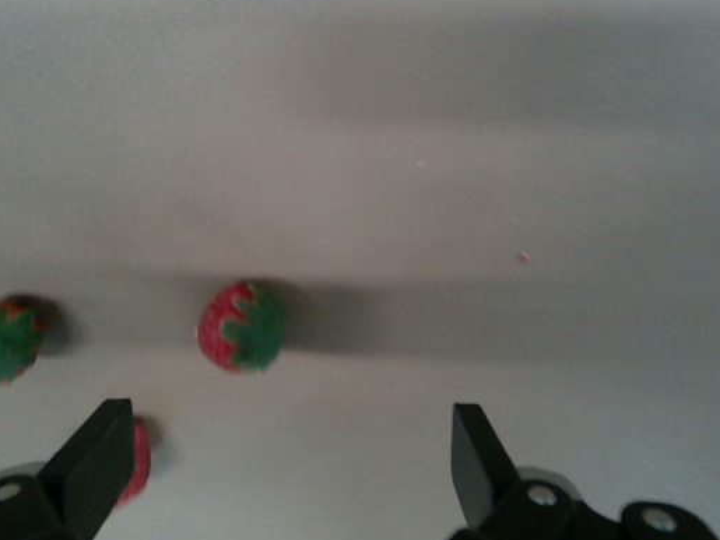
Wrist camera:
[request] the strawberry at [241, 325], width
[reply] 30 mm
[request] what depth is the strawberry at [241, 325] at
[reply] 185 mm
